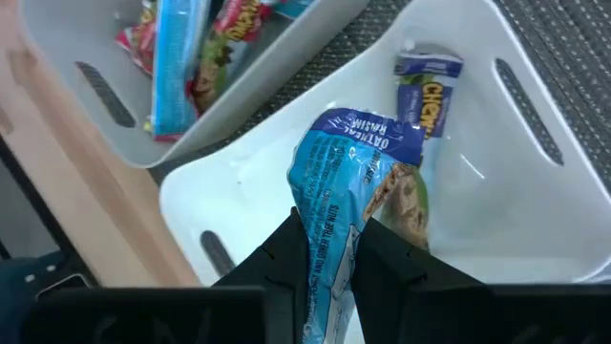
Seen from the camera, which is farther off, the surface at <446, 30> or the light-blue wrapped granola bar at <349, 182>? surface at <446, 30>
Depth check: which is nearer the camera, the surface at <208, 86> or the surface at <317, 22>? surface at <317, 22>
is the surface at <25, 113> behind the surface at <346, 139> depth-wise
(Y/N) Y
